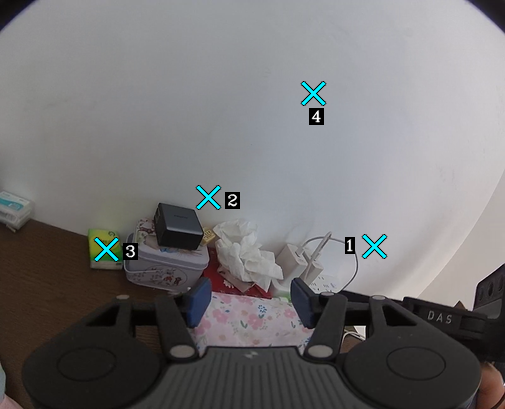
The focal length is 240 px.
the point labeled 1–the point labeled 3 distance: 52.1 cm
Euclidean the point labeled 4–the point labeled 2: 18.4 cm
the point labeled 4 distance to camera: 24.3 cm
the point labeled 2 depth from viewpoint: 28.7 cm
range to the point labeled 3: 20.8 cm
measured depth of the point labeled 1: 49.5 cm
